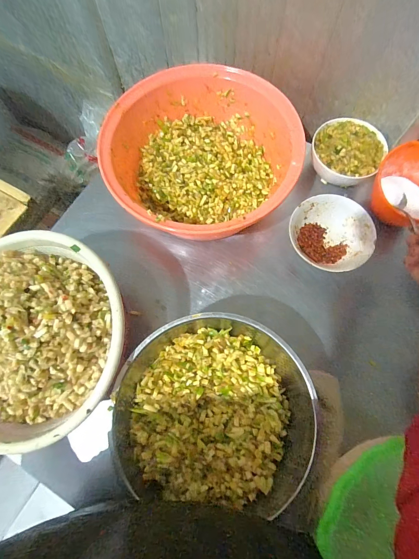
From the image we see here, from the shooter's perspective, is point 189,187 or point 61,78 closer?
point 189,187

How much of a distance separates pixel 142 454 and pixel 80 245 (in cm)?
28.5

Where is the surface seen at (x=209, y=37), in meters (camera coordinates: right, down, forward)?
(-0.001, -0.475, 0.576)

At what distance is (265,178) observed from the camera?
0.571 m

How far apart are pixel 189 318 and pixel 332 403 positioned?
25.5 centimetres

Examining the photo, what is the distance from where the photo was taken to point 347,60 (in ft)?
1.602

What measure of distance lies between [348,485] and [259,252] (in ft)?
1.209

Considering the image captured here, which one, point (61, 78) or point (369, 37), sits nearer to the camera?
point (369, 37)

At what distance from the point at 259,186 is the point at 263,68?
23.2 cm

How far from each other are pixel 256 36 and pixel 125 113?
0.903 ft

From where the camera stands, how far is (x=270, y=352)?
0.442 meters

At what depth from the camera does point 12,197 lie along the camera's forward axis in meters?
0.654

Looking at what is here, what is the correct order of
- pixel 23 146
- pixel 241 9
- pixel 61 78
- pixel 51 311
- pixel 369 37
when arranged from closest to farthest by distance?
pixel 51 311
pixel 369 37
pixel 241 9
pixel 61 78
pixel 23 146

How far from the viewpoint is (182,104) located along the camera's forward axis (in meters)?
0.576

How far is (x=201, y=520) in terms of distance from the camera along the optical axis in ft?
1.163

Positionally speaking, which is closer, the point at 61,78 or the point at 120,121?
the point at 120,121

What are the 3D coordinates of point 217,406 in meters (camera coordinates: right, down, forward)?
(0.011, 0.183, 0.421)

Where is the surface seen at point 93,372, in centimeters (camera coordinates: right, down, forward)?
(-15.9, 12.7, 39.9)

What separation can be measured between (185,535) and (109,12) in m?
0.959

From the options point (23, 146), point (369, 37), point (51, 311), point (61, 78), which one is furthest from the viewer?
point (23, 146)

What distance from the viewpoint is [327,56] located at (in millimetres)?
499

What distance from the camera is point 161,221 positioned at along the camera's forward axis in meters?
0.444

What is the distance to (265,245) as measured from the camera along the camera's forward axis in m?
0.559
